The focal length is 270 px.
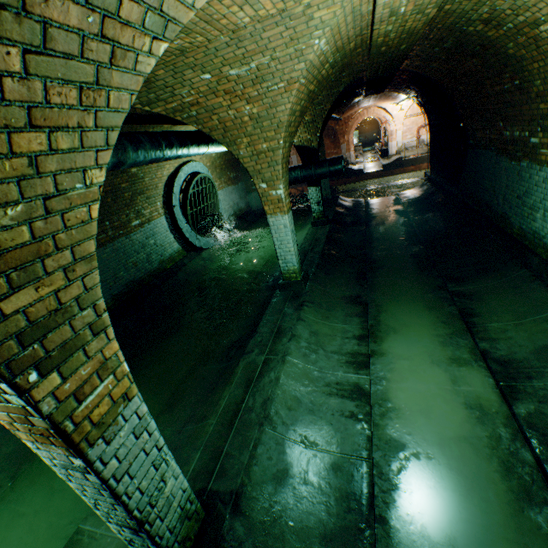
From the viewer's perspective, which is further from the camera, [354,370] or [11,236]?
[354,370]

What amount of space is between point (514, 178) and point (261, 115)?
5.46 m

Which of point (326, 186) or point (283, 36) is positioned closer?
point (283, 36)

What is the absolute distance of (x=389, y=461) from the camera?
3.26 metres

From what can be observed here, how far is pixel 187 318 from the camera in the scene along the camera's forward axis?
295 inches

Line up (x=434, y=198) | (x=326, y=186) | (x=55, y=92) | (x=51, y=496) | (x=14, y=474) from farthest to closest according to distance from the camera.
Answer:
1. (x=326, y=186)
2. (x=434, y=198)
3. (x=14, y=474)
4. (x=51, y=496)
5. (x=55, y=92)

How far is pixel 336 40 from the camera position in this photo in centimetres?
373

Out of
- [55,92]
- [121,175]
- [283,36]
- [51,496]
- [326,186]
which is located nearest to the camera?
[55,92]

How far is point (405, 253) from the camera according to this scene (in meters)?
8.05

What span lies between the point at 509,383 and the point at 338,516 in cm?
282

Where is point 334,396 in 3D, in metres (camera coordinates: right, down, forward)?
(0.89, 1.80, 4.02)

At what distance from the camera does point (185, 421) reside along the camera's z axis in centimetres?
418

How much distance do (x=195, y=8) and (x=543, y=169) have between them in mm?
6125

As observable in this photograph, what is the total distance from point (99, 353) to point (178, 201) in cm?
898

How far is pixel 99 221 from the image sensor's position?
23.4 ft

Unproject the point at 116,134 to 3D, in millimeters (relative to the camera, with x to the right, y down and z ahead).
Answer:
(-850, -757, 1482)

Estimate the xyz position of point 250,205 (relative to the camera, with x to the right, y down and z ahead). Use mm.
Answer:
(-1398, -4092, 16266)

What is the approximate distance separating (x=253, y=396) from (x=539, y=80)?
6.55 meters

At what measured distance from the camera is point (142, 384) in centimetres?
545

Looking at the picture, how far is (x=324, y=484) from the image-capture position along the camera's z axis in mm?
3043

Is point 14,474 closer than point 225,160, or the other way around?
point 14,474

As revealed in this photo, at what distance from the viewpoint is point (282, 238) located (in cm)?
607

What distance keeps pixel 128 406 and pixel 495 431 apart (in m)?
4.04
